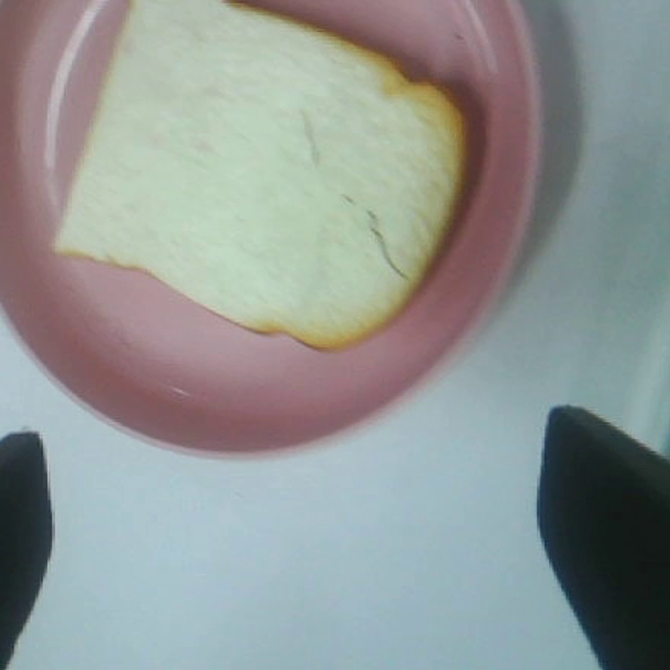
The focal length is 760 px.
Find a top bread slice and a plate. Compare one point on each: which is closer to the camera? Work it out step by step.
Top bread slice: pixel (268, 167), depth ≈ 24.1 cm
Plate: pixel (176, 374), depth ≈ 28.5 cm
Compare the depths: 24.1 < 28.5
Closer to the camera: top bread slice
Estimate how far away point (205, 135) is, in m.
0.246
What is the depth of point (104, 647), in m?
0.330
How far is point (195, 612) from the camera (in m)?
0.309
